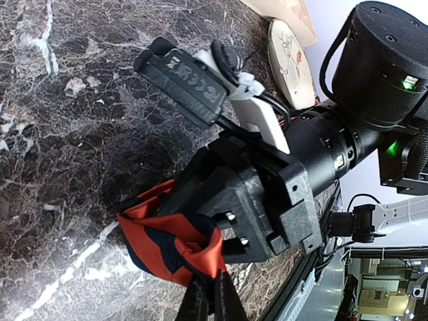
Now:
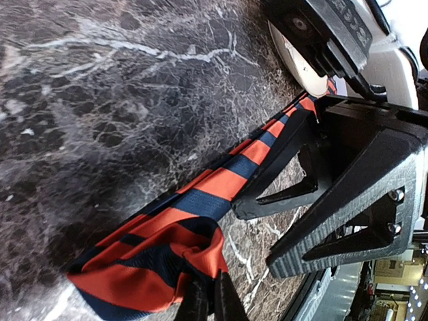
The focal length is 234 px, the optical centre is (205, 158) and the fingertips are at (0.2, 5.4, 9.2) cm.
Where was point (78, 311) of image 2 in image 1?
[113, 248]
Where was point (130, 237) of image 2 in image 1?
[163, 195]
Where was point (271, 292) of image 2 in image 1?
[261, 275]
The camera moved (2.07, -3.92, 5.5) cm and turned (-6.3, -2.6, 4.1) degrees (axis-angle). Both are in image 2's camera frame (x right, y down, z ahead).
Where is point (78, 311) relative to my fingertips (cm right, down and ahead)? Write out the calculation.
Match in image 1: (113, 248)
Lens distortion: too large to triangulate
Depth by eye ≈ 10.4 cm
Right of the camera ≈ -7.5 cm
Down from the camera ≈ 9.0 cm
Offset = (right, down, depth) - fingertips = (-7.5, 9.0, 10.4) - (0.2, 5.4, 9.2) = (-7.7, 3.6, 1.2) cm
Is that point where the fingertips would close? no
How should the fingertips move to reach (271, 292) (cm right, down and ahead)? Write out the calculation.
Match in image 1: (261, 275)
Lens distortion: too large to triangulate
Depth by eye ≈ 24.2 cm
Right of the camera ≈ 7.9 cm
Down from the camera ≈ 16.0 cm
Offset = (right, down, depth) - fingertips = (7.9, 16.0, 24.2) - (0.2, 5.4, 9.2) = (7.7, 10.6, 15.0) cm
Is that point where the fingertips would close? no
